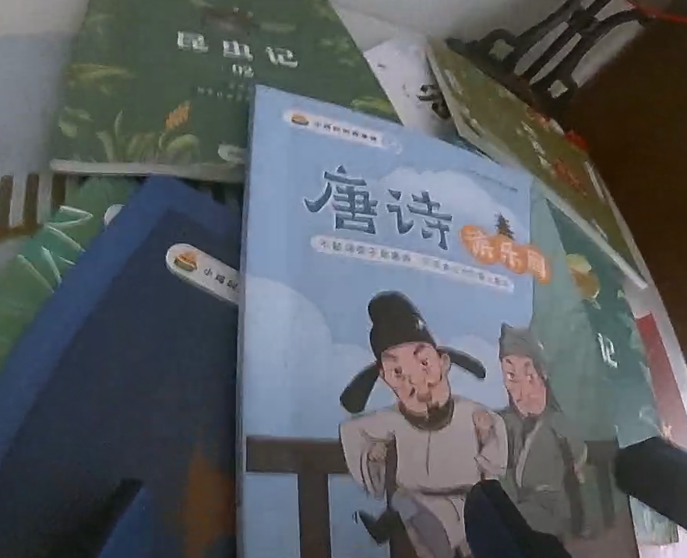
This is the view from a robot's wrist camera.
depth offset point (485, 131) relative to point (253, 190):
125 millimetres.
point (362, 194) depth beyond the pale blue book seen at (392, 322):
27 millimetres.
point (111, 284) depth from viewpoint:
133 millimetres.
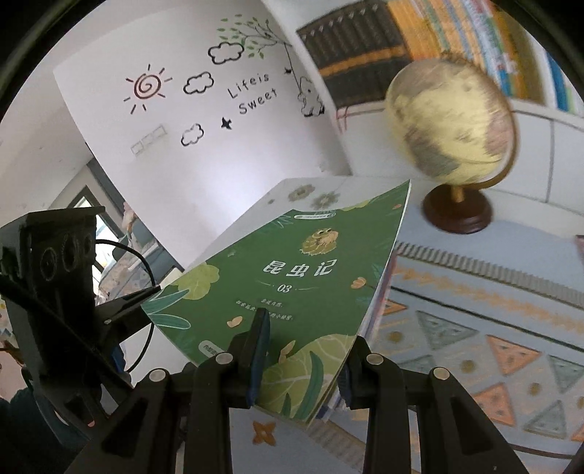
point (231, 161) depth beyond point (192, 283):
1230 millimetres.
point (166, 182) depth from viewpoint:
1167 millimetres.
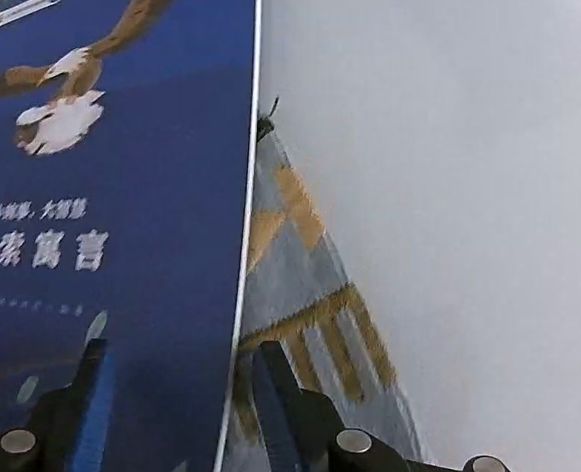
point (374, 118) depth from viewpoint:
144 millimetres.
